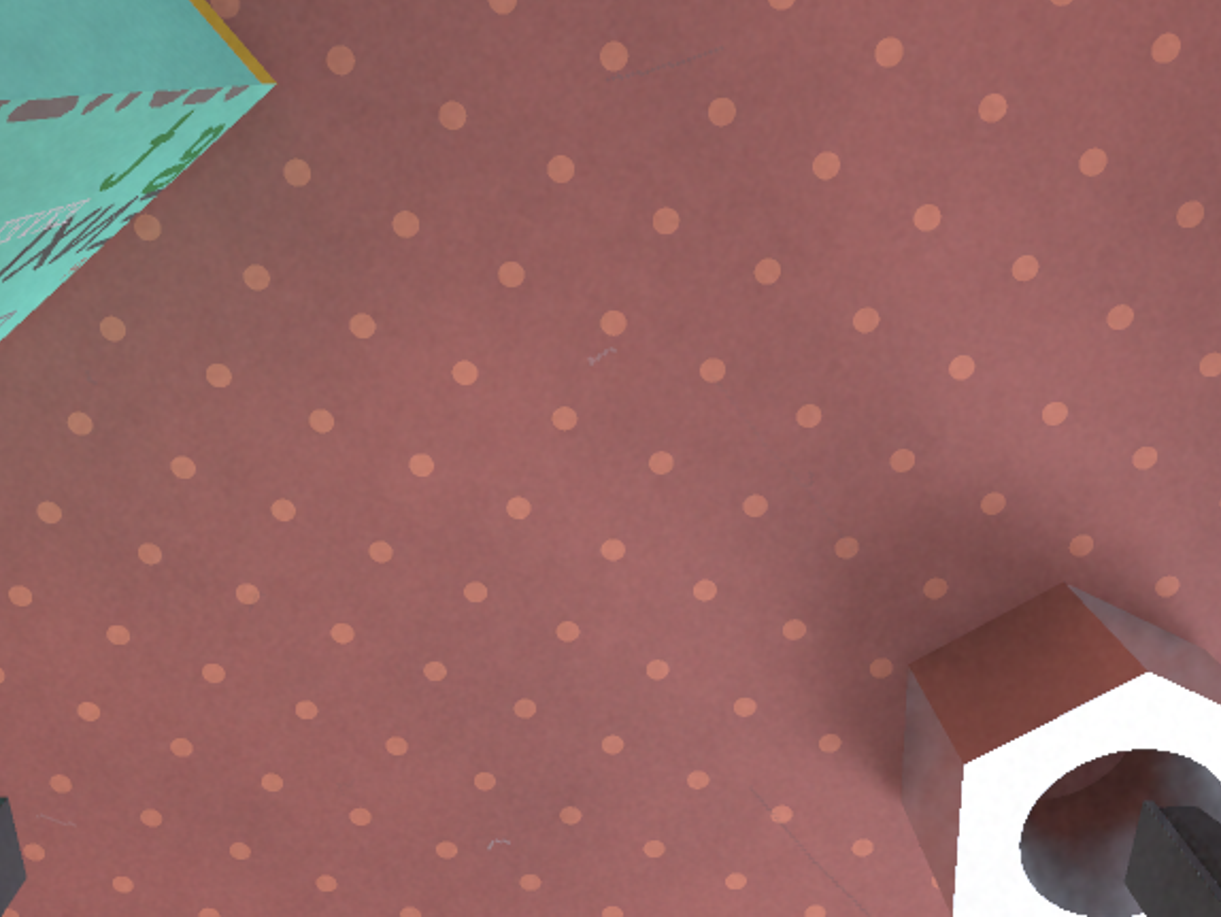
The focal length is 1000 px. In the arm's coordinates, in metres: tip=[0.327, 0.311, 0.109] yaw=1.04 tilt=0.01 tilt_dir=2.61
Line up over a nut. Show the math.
Nut: pixel (1049, 720)
Going straight down, the gripper lands at: (573, 660)
Error right in the image ≈ 0.044 m
Error up in the image ≈ 0.005 m, after correcting for the viewing angle (in raw pixels, the point is below the landing spot)
Image right, in the arm's axes = (cos(yaw), sin(yaw)) = (cos(1.04), sin(1.04)) = (0.506, 0.862)
Image up, in the arm's axes = (-sin(yaw), cos(yaw)) = (-0.862, 0.506)
Move = error right * image right + error up * image up = 0.044 * (0.506, 0.862) + 0.005 * (-0.862, 0.506) = (0.018, 0.040) m
Target = tip + move = (0.327, 0.311) + (0.018, 0.040) = (0.345, 0.351) m
Length of the move = sqrt(0.018^2 + 0.040^2) = 0.044 m
Lined up already (within 0.02 m)? 0.044 >= 0.02, so no
